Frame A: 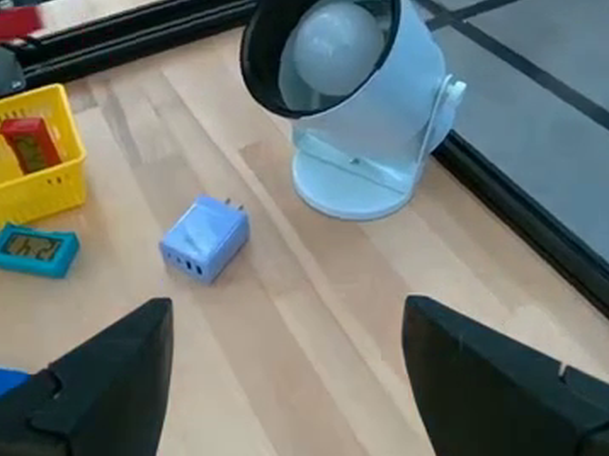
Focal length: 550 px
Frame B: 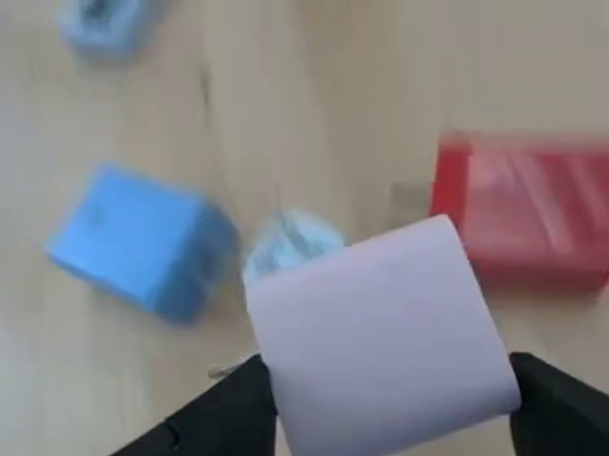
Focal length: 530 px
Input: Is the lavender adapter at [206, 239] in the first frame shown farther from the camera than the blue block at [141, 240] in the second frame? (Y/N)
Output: Y
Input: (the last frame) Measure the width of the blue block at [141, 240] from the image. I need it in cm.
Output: 5.9 cm
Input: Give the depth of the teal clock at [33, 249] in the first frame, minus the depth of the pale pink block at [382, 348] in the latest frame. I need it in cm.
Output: 33.5 cm
